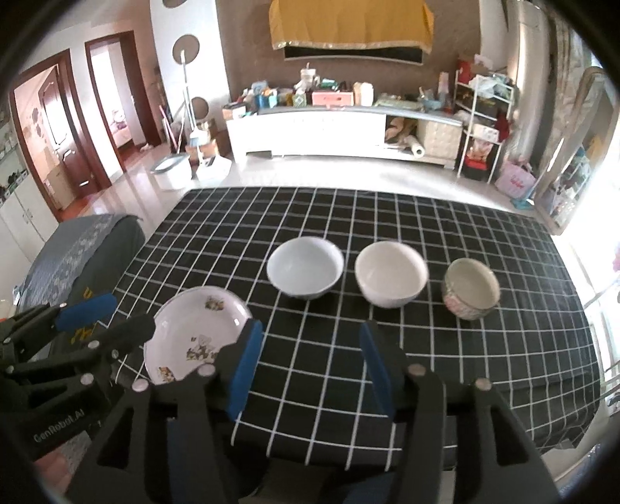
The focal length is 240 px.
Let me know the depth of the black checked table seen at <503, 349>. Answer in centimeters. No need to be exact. 28 cm
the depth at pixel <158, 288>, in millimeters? 413 mm
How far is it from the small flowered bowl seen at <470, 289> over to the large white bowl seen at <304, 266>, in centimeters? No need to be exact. 28 cm
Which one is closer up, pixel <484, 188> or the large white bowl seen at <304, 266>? the large white bowl seen at <304, 266>
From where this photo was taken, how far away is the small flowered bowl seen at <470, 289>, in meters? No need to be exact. 0.32 m
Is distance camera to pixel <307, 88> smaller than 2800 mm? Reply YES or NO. YES
